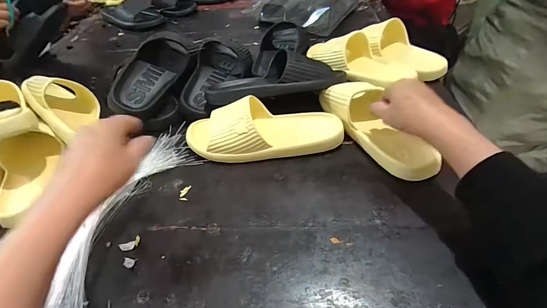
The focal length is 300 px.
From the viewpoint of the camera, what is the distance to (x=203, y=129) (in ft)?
1.614

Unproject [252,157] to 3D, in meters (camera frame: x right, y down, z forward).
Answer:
(-0.033, 0.006, 0.464)

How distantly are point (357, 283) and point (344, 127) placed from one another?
0.813ft

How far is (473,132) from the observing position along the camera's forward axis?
1.113 feet

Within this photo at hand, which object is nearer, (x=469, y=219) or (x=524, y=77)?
(x=469, y=219)

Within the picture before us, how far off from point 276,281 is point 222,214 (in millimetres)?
116

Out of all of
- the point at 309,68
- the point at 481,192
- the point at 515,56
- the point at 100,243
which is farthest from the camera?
the point at 515,56

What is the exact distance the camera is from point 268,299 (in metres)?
0.323

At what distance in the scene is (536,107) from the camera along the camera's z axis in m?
1.449

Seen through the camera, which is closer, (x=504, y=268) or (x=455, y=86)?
(x=504, y=268)

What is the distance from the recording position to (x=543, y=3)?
132.5 cm

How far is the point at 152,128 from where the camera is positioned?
1.757 feet

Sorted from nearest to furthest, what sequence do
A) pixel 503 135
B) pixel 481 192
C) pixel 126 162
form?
pixel 126 162
pixel 481 192
pixel 503 135

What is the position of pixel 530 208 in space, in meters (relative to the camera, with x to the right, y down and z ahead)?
(0.228, 0.048, 0.279)

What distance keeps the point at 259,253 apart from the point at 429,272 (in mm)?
189

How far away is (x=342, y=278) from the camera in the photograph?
33.7 centimetres

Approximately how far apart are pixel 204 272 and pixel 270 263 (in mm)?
76

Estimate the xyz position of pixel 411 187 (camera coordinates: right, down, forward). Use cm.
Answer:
(18.4, 4.6, 41.6)

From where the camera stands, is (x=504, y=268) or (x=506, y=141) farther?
(x=506, y=141)

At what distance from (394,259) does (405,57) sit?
1.633ft

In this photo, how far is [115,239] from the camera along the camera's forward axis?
0.385 m

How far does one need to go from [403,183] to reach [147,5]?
97.0 centimetres

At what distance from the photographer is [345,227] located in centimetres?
38.1
